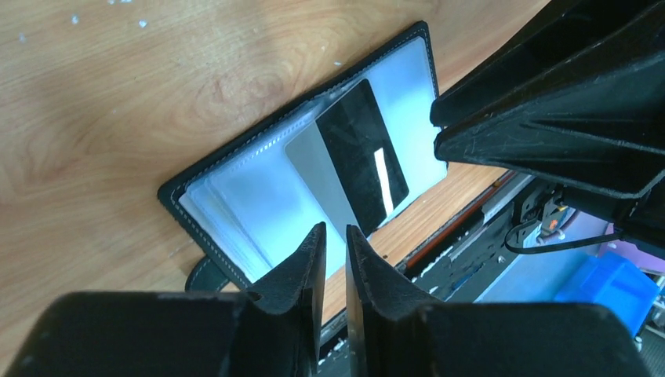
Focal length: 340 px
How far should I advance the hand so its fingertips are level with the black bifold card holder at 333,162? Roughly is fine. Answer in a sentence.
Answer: Ignoring sideways offset, the black bifold card holder at 333,162 is ahead of the fingertips along the approach axis by 4 cm.
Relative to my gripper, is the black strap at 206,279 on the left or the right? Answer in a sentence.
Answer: With respect to the fingers, the black strap at 206,279 is located on the left.
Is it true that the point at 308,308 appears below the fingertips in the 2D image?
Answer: Yes.
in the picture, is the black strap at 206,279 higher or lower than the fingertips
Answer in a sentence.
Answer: The black strap at 206,279 is lower in the picture.
